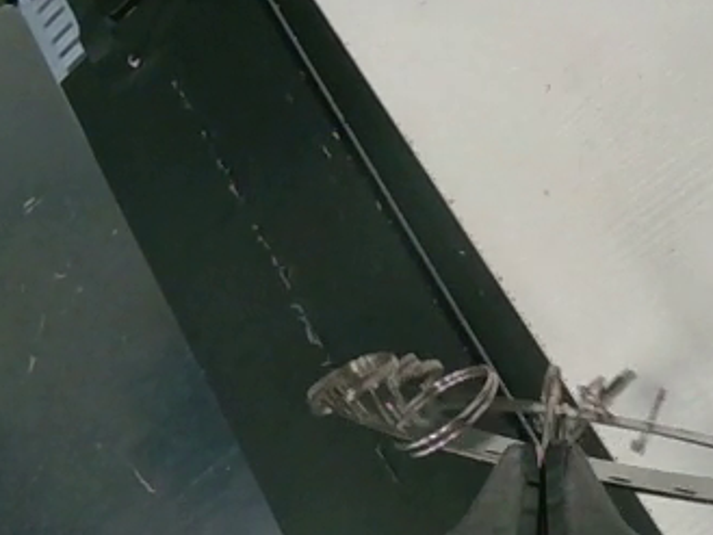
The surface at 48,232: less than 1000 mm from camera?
Yes
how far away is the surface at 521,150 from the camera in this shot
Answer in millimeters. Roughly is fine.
The surface at 521,150 sits about 428 mm away.
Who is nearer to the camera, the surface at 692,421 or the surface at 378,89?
The surface at 692,421 is closer.
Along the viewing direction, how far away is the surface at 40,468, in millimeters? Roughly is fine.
The depth is 548 mm.
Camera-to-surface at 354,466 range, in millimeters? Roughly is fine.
Estimated at 447 mm.
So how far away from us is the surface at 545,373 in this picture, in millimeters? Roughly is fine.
Roughly 406 mm.
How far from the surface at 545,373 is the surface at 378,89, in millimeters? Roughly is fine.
About 164 mm, straight-line.
